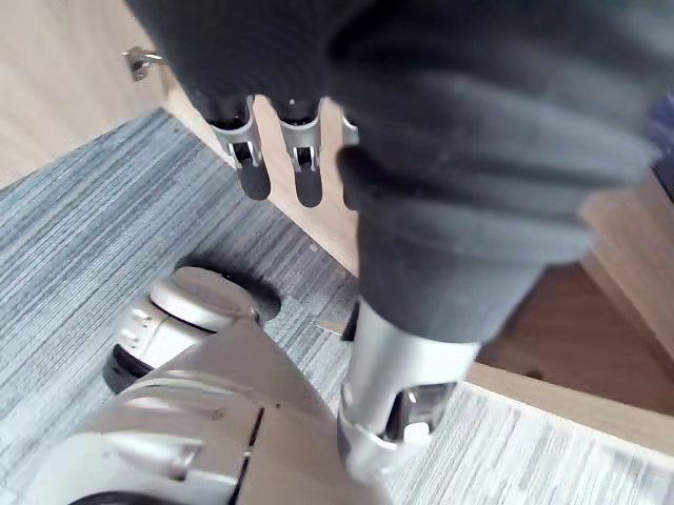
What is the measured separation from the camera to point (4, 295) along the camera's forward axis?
1.468 ft

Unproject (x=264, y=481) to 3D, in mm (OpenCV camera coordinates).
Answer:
(-23, 61, 89)

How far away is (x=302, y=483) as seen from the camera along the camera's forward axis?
0.300ft

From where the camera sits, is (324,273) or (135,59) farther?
(324,273)

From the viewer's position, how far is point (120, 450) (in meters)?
0.09

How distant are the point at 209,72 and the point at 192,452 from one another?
0.331ft

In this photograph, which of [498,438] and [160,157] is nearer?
[160,157]

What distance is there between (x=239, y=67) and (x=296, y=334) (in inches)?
23.00

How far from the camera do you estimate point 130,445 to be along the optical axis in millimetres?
93

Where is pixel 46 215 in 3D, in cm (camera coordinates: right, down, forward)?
(-44.3, -6.9, 47.2)

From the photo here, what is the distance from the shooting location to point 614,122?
3.8 cm

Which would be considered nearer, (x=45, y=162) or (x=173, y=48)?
(x=173, y=48)

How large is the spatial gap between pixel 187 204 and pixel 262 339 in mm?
426

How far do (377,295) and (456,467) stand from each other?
83.8 cm

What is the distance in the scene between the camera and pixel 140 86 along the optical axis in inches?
16.67

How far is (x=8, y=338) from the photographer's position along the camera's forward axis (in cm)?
44.6

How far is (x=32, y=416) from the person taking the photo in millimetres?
450

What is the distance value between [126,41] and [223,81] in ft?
1.31

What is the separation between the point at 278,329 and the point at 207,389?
19.25 inches

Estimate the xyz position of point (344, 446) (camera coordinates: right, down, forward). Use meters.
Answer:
(0.000, 0.043, 0.075)

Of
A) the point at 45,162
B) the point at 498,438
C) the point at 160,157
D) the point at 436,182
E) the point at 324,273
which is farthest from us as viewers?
the point at 498,438

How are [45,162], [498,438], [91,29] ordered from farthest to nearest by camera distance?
[498,438], [45,162], [91,29]

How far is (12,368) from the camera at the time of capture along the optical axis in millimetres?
445
